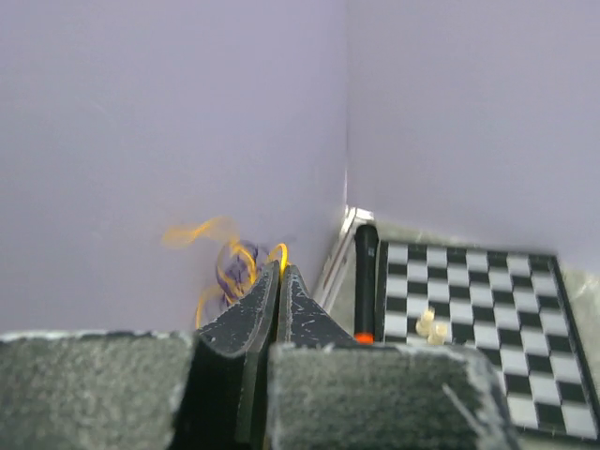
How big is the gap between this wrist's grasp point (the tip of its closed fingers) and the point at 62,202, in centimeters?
11.5

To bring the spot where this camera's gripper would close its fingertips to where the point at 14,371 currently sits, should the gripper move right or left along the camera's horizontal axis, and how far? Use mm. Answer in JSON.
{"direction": "left", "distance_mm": 19}

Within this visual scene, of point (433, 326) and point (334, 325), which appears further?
point (433, 326)

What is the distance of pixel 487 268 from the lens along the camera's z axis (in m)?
0.661

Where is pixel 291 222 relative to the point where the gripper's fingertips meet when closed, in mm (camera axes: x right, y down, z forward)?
(-4, -24, 344)

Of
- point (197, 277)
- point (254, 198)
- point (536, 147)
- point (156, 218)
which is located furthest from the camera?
point (536, 147)

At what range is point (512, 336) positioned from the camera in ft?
1.906

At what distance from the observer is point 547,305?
0.607 meters

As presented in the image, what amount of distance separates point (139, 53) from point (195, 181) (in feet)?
0.318

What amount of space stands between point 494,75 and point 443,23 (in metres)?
0.099

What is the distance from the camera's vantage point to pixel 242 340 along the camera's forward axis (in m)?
0.074

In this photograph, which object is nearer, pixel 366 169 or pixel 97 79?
pixel 97 79

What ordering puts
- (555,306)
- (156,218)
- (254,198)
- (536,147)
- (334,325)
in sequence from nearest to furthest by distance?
(334,325), (156,218), (254,198), (536,147), (555,306)

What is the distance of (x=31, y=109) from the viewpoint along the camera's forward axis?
0.152 meters

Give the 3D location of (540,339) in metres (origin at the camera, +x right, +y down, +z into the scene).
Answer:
(0.382, 0.178, 0.573)

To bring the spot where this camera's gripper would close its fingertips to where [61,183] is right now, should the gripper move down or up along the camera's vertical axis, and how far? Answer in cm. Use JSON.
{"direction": "up", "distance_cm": 3.9}

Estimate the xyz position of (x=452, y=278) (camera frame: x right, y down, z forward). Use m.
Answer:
(0.275, 0.092, 0.655)

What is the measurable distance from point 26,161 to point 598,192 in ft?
2.277

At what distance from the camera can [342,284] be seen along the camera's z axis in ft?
2.289

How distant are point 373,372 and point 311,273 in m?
0.629

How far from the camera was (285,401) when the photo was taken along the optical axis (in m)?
0.031

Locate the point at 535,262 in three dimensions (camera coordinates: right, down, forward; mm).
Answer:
(430, 63, 659)

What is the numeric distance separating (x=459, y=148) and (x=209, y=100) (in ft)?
1.528

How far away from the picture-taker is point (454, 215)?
699 millimetres

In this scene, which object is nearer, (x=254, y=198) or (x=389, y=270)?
(x=254, y=198)

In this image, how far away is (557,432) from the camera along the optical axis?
49.5 cm

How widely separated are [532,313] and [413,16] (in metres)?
0.496
